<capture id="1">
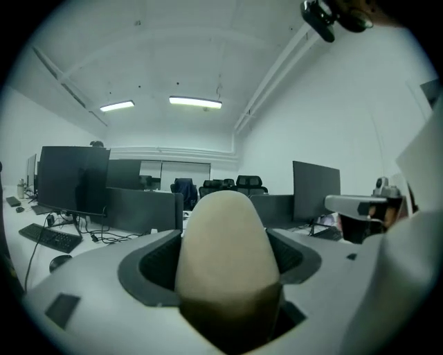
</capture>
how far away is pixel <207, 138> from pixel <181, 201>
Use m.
Pixel <181, 201> and pixel <207, 138> are 3.19 m apart.

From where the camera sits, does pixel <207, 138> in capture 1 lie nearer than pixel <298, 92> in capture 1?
Nope

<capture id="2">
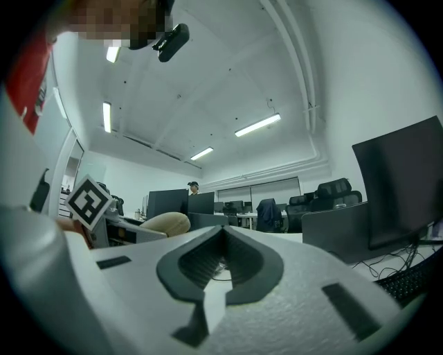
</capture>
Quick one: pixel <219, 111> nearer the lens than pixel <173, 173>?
Yep

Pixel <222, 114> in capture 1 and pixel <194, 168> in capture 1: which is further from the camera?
Measured from the camera, the farther of pixel <222, 114> in capture 1 and pixel <194, 168> in capture 1 is pixel <194, 168> in capture 1.

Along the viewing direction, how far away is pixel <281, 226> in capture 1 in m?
The image puts pixel <281, 226> in capture 1 at a depth of 0.62 m.

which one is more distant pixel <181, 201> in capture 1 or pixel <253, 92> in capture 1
Of pixel <181, 201> in capture 1 and pixel <253, 92> in capture 1, the one farther from the camera is pixel <253, 92> in capture 1.

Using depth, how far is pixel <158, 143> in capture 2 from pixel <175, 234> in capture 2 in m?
As the crow flies, pixel <158, 143> in capture 2 to pixel <175, 234> in capture 2 is 4.38 m.

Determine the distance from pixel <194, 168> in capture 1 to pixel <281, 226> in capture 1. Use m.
Straight-line distance, pixel <194, 168> in capture 1 to pixel <281, 226> in capture 1: 3.30 m.

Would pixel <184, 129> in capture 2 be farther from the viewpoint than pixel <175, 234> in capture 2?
Yep

